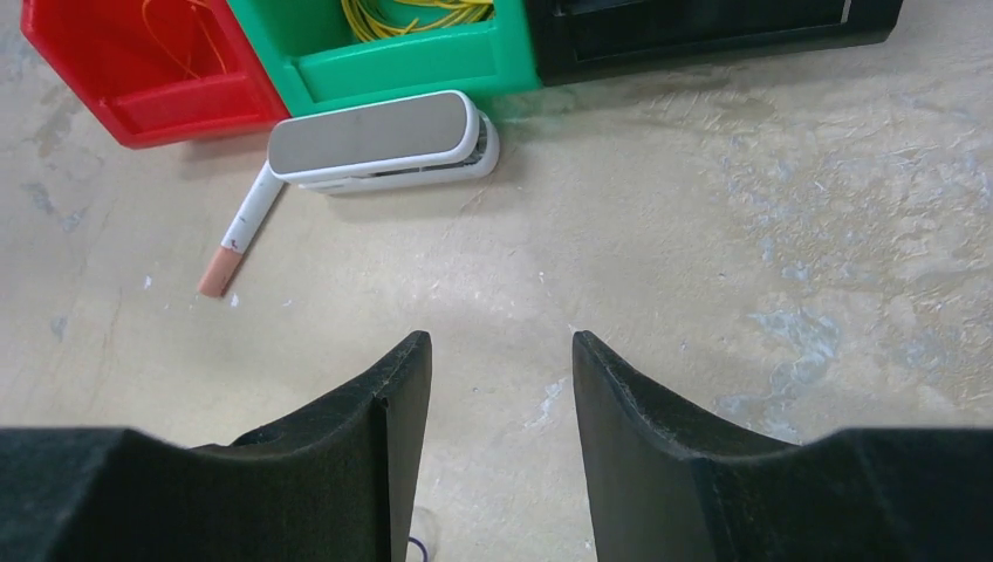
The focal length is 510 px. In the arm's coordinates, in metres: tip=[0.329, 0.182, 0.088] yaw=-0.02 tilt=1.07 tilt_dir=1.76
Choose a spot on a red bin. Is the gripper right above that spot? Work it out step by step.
Red bin: pixel (153, 59)
Going straight down, the gripper lands at: (563, 347)
Offset right in the picture ≈ -0.224 m
Offset up in the picture ≈ 0.163 m
Picture right, in the arm's axes = (cos(yaw), sin(yaw)) = (cos(-0.02), sin(-0.02)) = (1.000, -0.020)
Picture up, in the arm's axes = (-sin(yaw), cos(yaw)) = (0.020, 1.000)
Move = offset right · picture right + offset up · picture up = -0.224 · (1.000, -0.020) + 0.163 · (0.020, 1.000) = (-0.221, 0.167) m
New position = tip + move = (0.329, 0.182) + (-0.221, 0.167) = (0.108, 0.349) m
Distance to move = √((-0.221)² + 0.167²) = 0.277 m
Lined up (within 0.02 m)? 0.277 ≥ 0.02, so no
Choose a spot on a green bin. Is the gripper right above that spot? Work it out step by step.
Green bin: pixel (333, 73)
Going straight down, the gripper lands at: (563, 347)
Offset right in the picture ≈ -0.088 m
Offset up in the picture ≈ 0.118 m
Picture right, in the arm's axes = (cos(yaw), sin(yaw)) = (cos(-0.02), sin(-0.02)) = (1.000, -0.020)
Picture up, in the arm's axes = (-sin(yaw), cos(yaw)) = (0.020, 1.000)
Move = offset right · picture right + offset up · picture up = -0.088 · (1.000, -0.020) + 0.118 · (0.020, 1.000) = (-0.086, 0.120) m
New position = tip + move = (0.329, 0.182) + (-0.086, 0.120) = (0.243, 0.302) m
Distance to move = √((-0.086)² + 0.120²) = 0.148 m
Lined up (within 0.02 m)? 0.148 ≥ 0.02, so no
